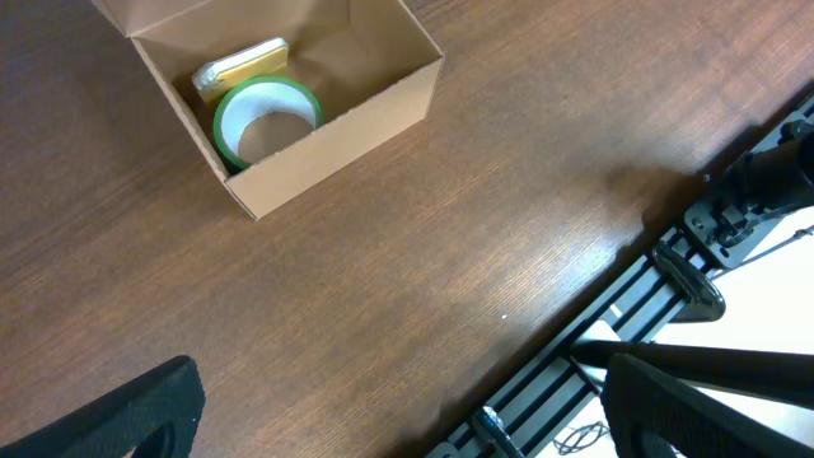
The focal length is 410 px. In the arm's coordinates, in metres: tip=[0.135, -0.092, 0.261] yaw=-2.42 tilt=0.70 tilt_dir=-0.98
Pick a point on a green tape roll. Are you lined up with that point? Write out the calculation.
Green tape roll: pixel (263, 96)
Going straight down, the gripper lands at: (371, 341)
Error right in the picture ≈ -0.104 m
Error up in the picture ≈ 0.212 m
Picture right, in the arm's axes = (cos(yaw), sin(yaw)) = (cos(-2.42), sin(-2.42)) = (-0.751, -0.661)
Picture up, in the arm's axes = (-sin(yaw), cos(yaw)) = (0.661, -0.751)
Move = error right · picture right + error up · picture up = -0.104 · (-0.751, -0.661) + 0.212 · (0.661, -0.751) = (0.218, -0.090) m
New position = tip + move = (0.135, -0.092) + (0.218, -0.090) = (0.353, -0.182) m
Distance to move = √(0.218² + (-0.090)²) = 0.236 m
Lined up (within 0.02 m)? 0.236 ≥ 0.02, so no
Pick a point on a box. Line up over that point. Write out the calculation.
Box: pixel (365, 61)
Going straight down, the gripper lands at: (371, 341)
Error right in the picture ≈ -0.015 m
Error up in the picture ≈ 0.278 m
Picture right, in the arm's axes = (cos(yaw), sin(yaw)) = (cos(-2.42), sin(-2.42)) = (-0.751, -0.661)
Picture up, in the arm's axes = (-sin(yaw), cos(yaw)) = (0.661, -0.751)
Move = error right · picture right + error up · picture up = -0.015 · (-0.751, -0.661) + 0.278 · (0.661, -0.751) = (0.195, -0.199) m
New position = tip + move = (0.135, -0.092) + (0.195, -0.199) = (0.330, -0.291) m
Distance to move = √(0.195² + (-0.199)²) = 0.279 m
Already lined up (within 0.02 m)? 0.279 ≥ 0.02, so no
